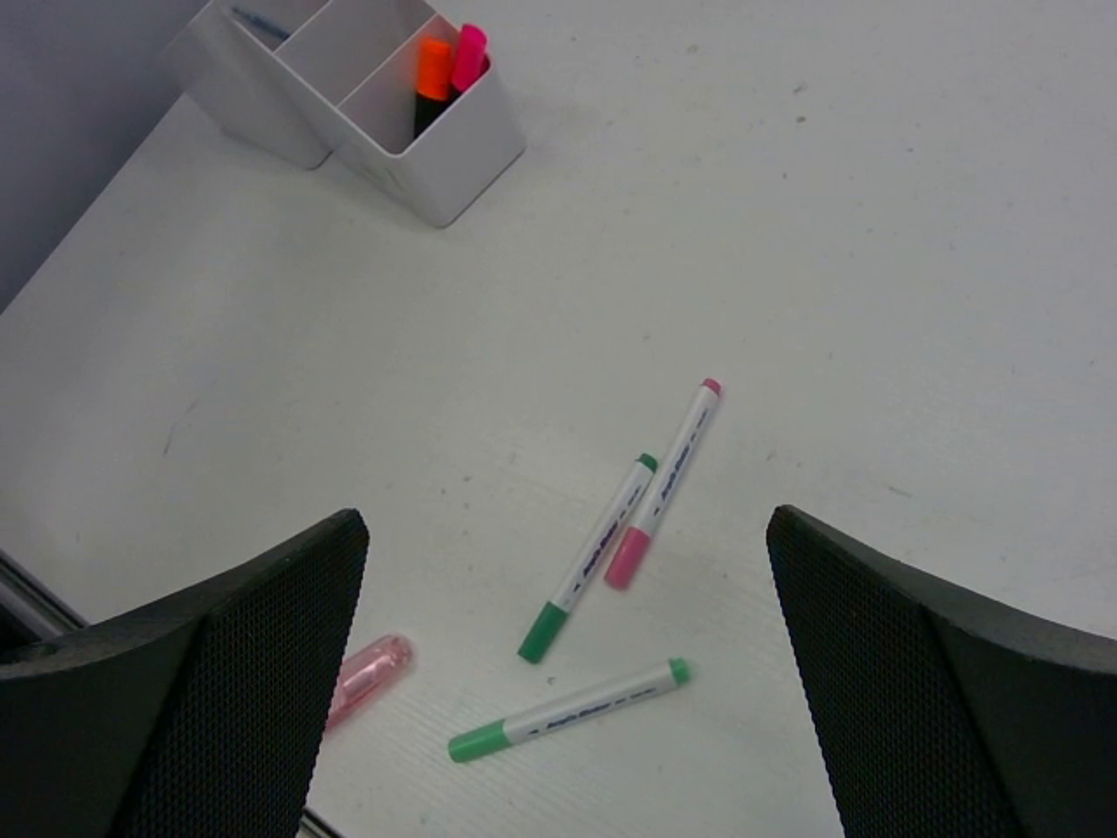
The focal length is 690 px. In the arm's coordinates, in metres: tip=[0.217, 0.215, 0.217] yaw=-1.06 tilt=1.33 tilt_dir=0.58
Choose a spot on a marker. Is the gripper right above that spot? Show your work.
Marker: at (590, 702)
Going straight down, the gripper lands at: (692, 645)
Error right in the image ≈ -0.050 m
Error up in the image ≈ -0.025 m
Image right, in the arm's axes = (cos(yaw), sin(yaw)) = (cos(-1.06), sin(-1.06)) = (0.489, -0.872)
Image up, in the arm's axes = (-sin(yaw), cos(yaw)) = (0.872, 0.489)
Move = error right * image right + error up * image up = -0.050 * (0.489, -0.872) + (-0.025) * (0.872, 0.489) = (-0.046, 0.031) m
Target = tip + move = (0.217, 0.215) + (-0.046, 0.031) = (0.171, 0.246) m
Length of the move = sqrt((-0.046)^2 + 0.031^2) = 0.055 m
Lined up (within 0.02 m)? 0.055 >= 0.02, so no
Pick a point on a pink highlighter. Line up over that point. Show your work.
Pink highlighter: at (381, 662)
Going straight down, the gripper lands at: (692, 645)
Error right in the image ≈ -0.161 m
Error up in the image ≈ -0.004 m
Image right, in the arm's axes = (cos(yaw), sin(yaw)) = (cos(-1.06), sin(-1.06)) = (0.489, -0.872)
Image up, in the arm's axes = (-sin(yaw), cos(yaw)) = (0.872, 0.489)
Move = error right * image right + error up * image up = -0.161 * (0.489, -0.872) + (-0.004) * (0.872, 0.489) = (-0.082, 0.138) m
Target = tip + move = (0.217, 0.215) + (-0.082, 0.138) = (0.135, 0.353) m
Length of the move = sqrt((-0.082)^2 + 0.138^2) = 0.161 m
Lined up before moving (within 0.02 m)? 0.161 >= 0.02, so no
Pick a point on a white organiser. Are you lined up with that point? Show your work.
White organiser: at (323, 91)
Going straight down, the gripper lands at: (692, 645)
Error right in the image ≈ -0.209 m
Error up in the image ≈ 0.355 m
Image right, in the arm's axes = (cos(yaw), sin(yaw)) = (cos(-1.06), sin(-1.06)) = (0.489, -0.872)
Image up, in the arm's axes = (-sin(yaw), cos(yaw)) = (0.872, 0.489)
Move = error right * image right + error up * image up = -0.209 * (0.489, -0.872) + 0.355 * (0.872, 0.489) = (0.207, 0.356) m
Target = tip + move = (0.217, 0.215) + (0.207, 0.356) = (0.424, 0.571) m
Length of the move = sqrt(0.207^2 + 0.356^2) = 0.412 m
Lined up (within 0.02 m)? 0.412 >= 0.02, so no
